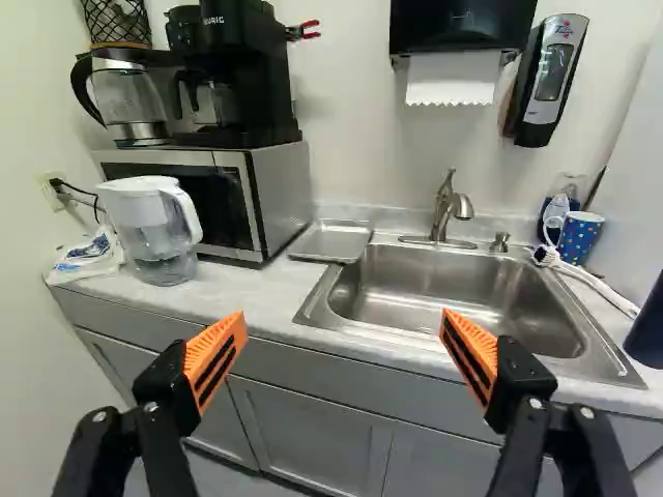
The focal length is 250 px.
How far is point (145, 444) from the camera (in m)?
0.089
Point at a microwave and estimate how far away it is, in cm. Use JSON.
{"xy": [250, 194], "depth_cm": 59.8}
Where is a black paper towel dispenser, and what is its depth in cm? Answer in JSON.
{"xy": [425, 25], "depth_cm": 52.0}
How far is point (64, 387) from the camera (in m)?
0.761
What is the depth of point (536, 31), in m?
0.578
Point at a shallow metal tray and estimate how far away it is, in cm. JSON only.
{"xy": [333, 240], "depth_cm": 84.8}
